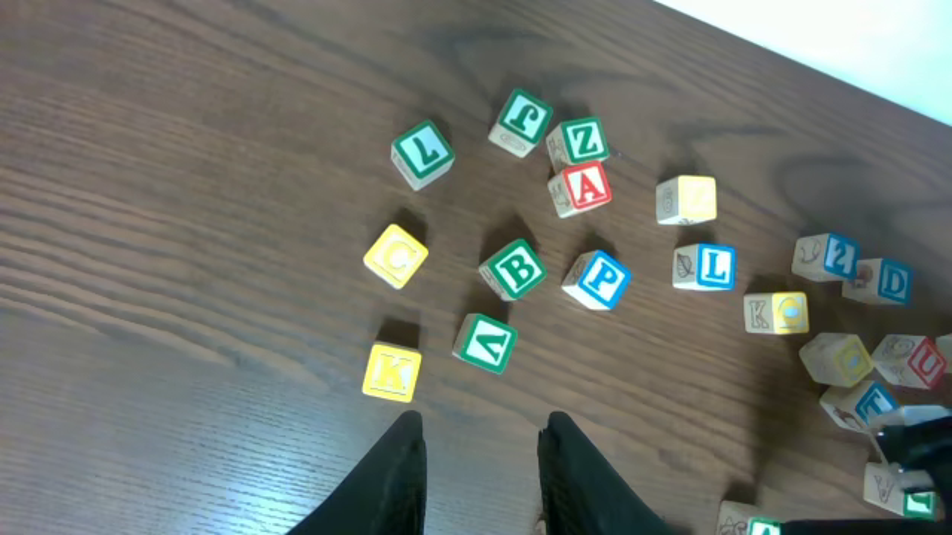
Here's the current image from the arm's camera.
### If you walked around to the far side and faced the camera, would the red-faced cube at pixel [580, 187] be on your left or right relative to the yellow cube at pixel [394, 257]?
A. right
B. left
B

### Cropping steadily from the left border, which object starts losing pixels first: the red-faced cube at pixel [580, 187] or the yellow cube at pixel [394, 257]?
A. the yellow cube
B. the red-faced cube
A

